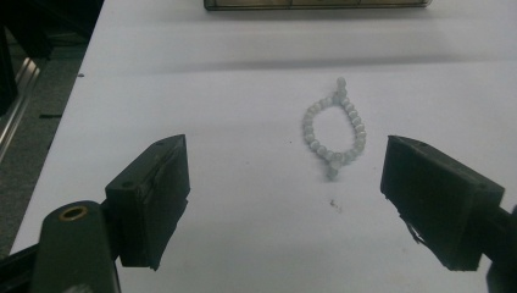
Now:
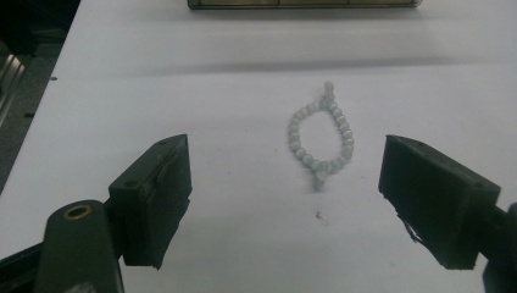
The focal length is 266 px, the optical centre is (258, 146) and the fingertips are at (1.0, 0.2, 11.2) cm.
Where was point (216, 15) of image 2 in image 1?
[231, 15]
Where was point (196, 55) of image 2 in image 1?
[213, 54]
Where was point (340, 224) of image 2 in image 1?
[354, 211]
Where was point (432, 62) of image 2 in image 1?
[441, 60]
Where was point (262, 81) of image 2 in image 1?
[276, 77]
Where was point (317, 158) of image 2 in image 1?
[331, 149]
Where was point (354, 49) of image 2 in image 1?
[365, 47]
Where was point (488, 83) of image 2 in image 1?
[497, 80]
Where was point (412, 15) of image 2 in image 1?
[422, 14]
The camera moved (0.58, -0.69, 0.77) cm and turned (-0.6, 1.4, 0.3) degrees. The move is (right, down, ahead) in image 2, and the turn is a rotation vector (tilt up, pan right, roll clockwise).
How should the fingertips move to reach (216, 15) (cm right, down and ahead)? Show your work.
In image 1: (231, 15)
Lens distortion: small
Corrected for the turn = (231, 15) rotated by (0.6, -1.4, -0.3) degrees = (224, 11)
Parallax in x = 224 - 216 = 8 px, too small to triangulate
Estimated depth: about 23.6 cm
Right of the camera: about -3.8 cm
Down from the camera: about -11.8 cm
Offset = (right, down, depth) - fingertips = (-3.8, -11.8, 23.6) - (1.0, 0.2, 11.2) = (-4.8, -12.0, 12.4) cm
Between the fingers? no
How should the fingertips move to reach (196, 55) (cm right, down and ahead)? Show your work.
In image 1: (213, 54)
Lens distortion: small
Corrected for the turn = (213, 54) rotated by (0.6, -1.4, -0.3) degrees = (206, 51)
Parallax in x = 206 - 196 = 10 px
Pixels from centre = 206 - 258 = -52 px
Depth = (focal length * move right - pixels from centre * move ahead) / parallax = (266 * 0.58 - (-52) * 0.77) / 10 = (154.28 - (-40.04)) / 10 = 194.32 / 10 = 19.4 cm
Right of the camera = (x - centre x) * depth / focal length = (196 - 258) * 19.4 / 266 = -4.5 cm
Down from the camera = (y - centre y) * depth / focal length = (55 - 146) * 19.4 / 266 = -6.6 cm
Offset = (right, down, depth) - fingertips = (-4.5, -6.6, 19.4) - (1.0, 0.2, 11.2) = (-5.5, -6.8, 8.2) cm
Between the fingers? no
